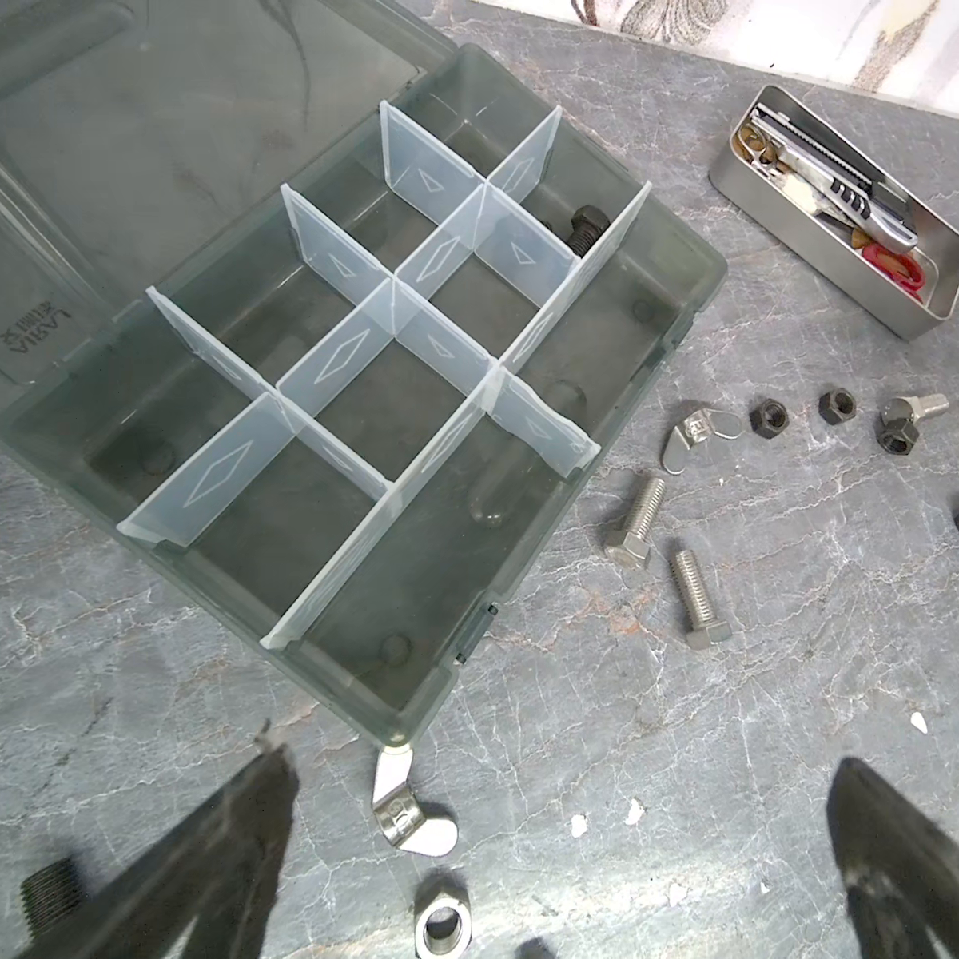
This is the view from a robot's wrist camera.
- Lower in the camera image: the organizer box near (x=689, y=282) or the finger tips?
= the finger tips
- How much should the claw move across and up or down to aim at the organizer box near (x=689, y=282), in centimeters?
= right 8.6, then up 3.7
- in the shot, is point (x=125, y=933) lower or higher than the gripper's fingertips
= lower
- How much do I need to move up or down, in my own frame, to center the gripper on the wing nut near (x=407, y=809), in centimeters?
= down 13.9
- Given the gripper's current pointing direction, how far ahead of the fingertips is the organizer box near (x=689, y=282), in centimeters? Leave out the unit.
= 29.0
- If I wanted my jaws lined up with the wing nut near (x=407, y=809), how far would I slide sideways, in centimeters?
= left 6.4
